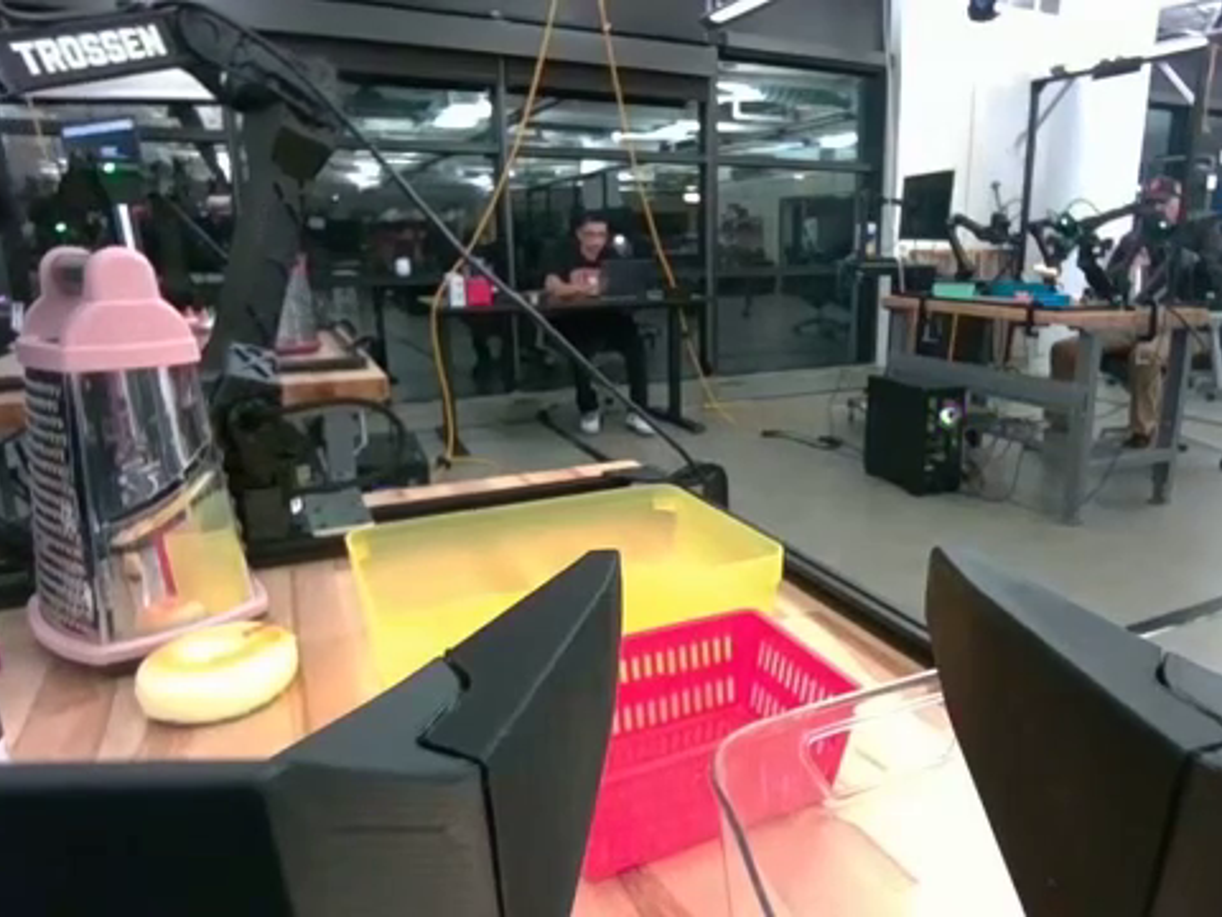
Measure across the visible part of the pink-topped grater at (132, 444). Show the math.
Actual span ≈ 11.2 cm
Endpoints: (30, 469), (210, 425)
Span in the image = √((210 - 30)² + (469 - 425)²) = 185 px
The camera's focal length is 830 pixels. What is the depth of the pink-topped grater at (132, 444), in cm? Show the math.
Distance = focal length × actual span / span in the image = 830 × 11.2 / 185 = 50.2 cm
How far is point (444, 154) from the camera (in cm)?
431.4
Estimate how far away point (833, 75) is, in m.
5.067
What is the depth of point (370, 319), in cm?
438.3
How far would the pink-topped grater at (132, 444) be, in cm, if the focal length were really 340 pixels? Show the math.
Distance = focal length × actual span / span in the image = 340 × 11.2 / 185 = 20.6 cm
